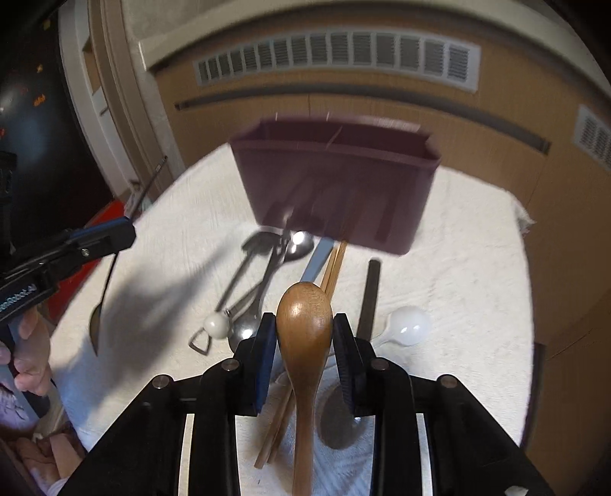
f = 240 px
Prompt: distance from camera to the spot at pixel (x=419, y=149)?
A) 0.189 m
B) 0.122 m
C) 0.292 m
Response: A

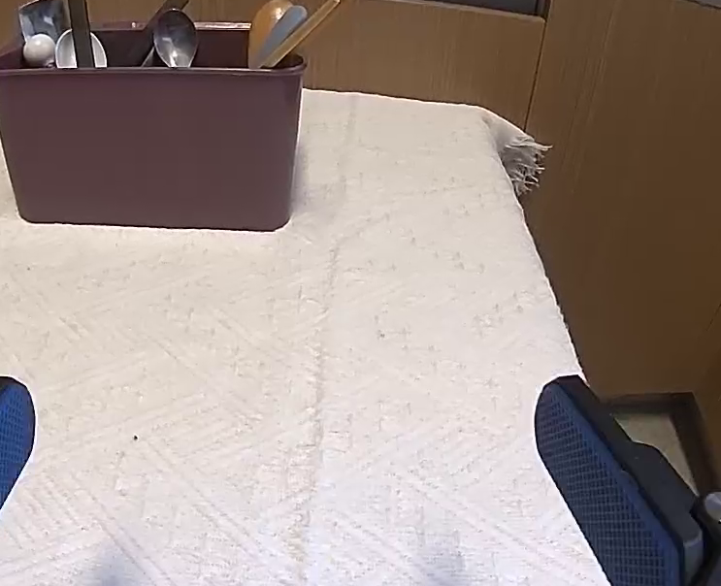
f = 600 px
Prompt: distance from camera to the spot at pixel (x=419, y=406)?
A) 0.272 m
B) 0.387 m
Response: A

